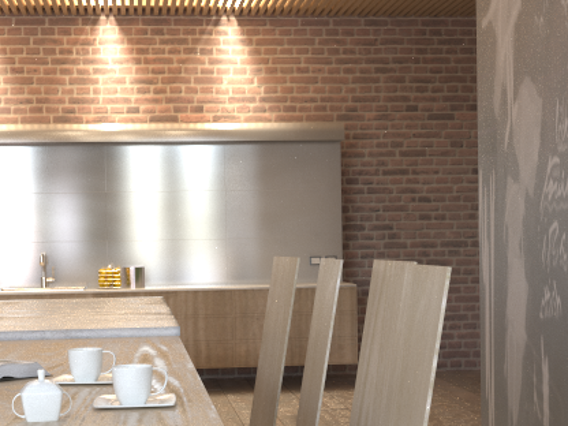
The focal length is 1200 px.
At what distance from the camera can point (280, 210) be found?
34.2ft

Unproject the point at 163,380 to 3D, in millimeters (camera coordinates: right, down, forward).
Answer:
(-319, 443, 3141)

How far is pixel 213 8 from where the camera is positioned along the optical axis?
10516 mm

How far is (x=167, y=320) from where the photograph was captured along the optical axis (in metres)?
5.00

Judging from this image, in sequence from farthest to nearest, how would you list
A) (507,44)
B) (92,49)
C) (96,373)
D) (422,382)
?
1. (92,49)
2. (507,44)
3. (96,373)
4. (422,382)

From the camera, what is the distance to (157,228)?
1029 centimetres

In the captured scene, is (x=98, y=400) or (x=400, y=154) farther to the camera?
(x=400, y=154)

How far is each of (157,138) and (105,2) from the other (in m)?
1.22

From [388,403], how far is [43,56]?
853cm

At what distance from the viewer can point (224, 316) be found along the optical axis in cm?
969

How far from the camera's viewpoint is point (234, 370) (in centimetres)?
1077

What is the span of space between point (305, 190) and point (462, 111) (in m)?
1.75

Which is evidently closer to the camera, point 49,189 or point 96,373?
point 96,373

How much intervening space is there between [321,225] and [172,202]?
4.30 ft

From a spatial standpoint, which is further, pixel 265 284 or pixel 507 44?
pixel 265 284

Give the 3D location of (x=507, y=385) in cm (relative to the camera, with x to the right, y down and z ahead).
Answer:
(97, 75, 515)

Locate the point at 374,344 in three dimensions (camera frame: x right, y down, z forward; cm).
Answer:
(23, 34, 306)

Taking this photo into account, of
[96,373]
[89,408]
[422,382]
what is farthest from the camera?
[96,373]

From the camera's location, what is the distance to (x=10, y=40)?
1060 centimetres

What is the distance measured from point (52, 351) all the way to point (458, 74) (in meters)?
7.65

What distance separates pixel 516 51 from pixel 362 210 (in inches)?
236

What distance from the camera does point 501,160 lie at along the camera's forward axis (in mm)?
5216

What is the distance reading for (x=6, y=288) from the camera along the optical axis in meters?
10.0
